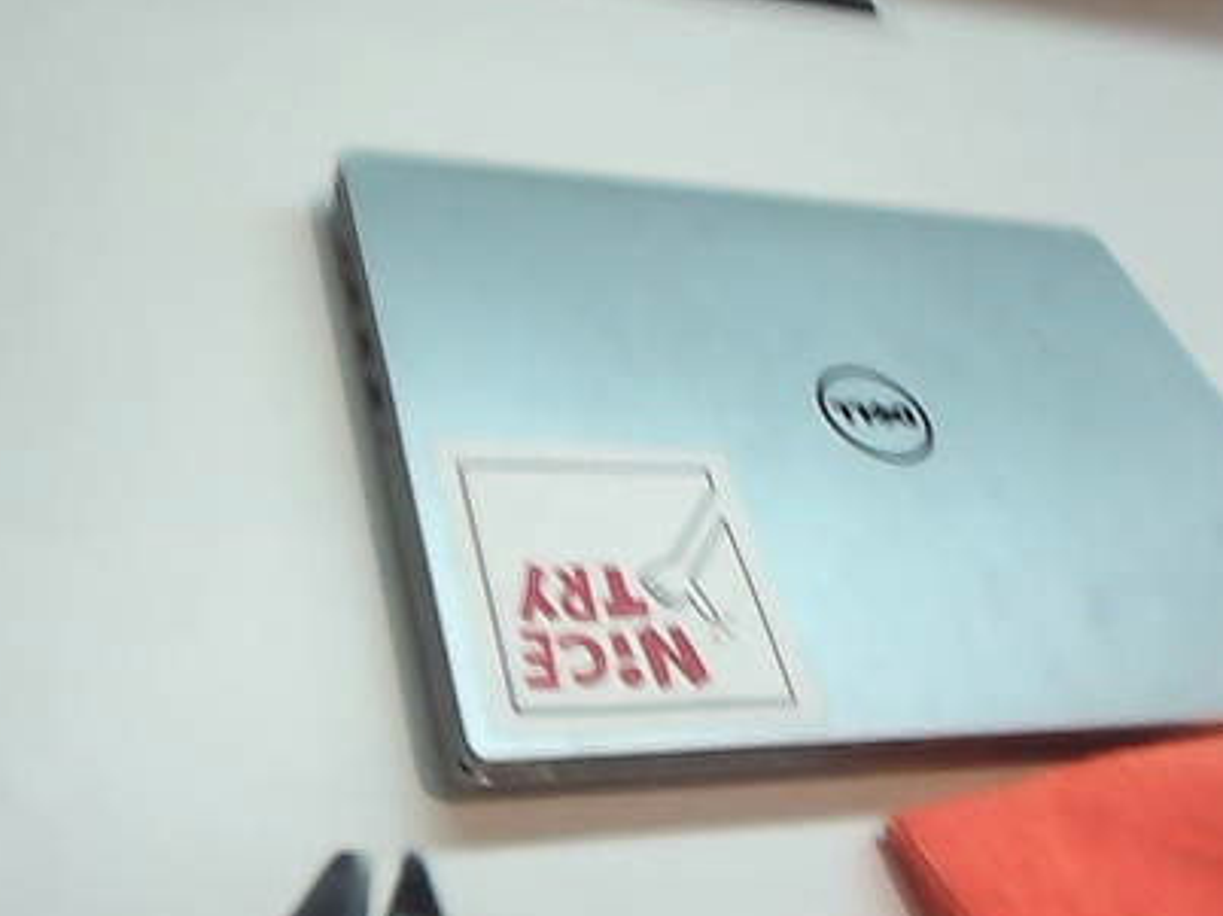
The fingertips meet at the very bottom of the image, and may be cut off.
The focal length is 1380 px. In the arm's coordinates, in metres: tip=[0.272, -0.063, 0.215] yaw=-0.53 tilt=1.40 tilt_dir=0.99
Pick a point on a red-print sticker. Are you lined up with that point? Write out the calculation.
Red-print sticker: at (625, 594)
Going straight down, the gripper lands: below the picture
Gap right in the picture: about 0.088 m
Gap up in the picture: about 0.194 m
Picture right, in the arm's axes = (cos(yaw), sin(yaw)) = (cos(-0.53), sin(-0.53)) = (0.863, -0.506)
Picture up, in the arm's axes = (-sin(yaw), cos(yaw)) = (0.506, 0.863)
Move = gap right * picture right + gap up * picture up = 0.088 * (0.863, -0.506) + 0.194 * (0.506, 0.863) = (0.174, 0.123) m
Goal = tip + move = (0.272, -0.063) + (0.174, 0.123) = (0.446, 0.060) m
Distance to move = sqrt(0.174^2 + 0.123^2) = 0.213 m
Lined up (within 0.02 m)? 0.213 >= 0.02, so no
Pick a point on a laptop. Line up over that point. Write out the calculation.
Laptop: at (774, 482)
Going straight down, the gripper lands: below the picture
Gap right in the picture: about 0.138 m
Gap up in the picture: about 0.250 m
Picture right, in the arm's axes = (cos(yaw), sin(yaw)) = (cos(-0.53), sin(-0.53)) = (0.863, -0.506)
Picture up, in the arm's axes = (-sin(yaw), cos(yaw)) = (0.506, 0.863)
Move = gap right * picture right + gap up * picture up = 0.138 * (0.863, -0.506) + 0.250 * (0.506, 0.863) = (0.246, 0.146) m
Goal = tip + move = (0.272, -0.063) + (0.246, 0.146) = (0.518, 0.083) m
Distance to move = sqrt(0.246^2 + 0.146^2) = 0.286 m
Lined up before the move (within 0.02 m)? 0.286 >= 0.02, so no
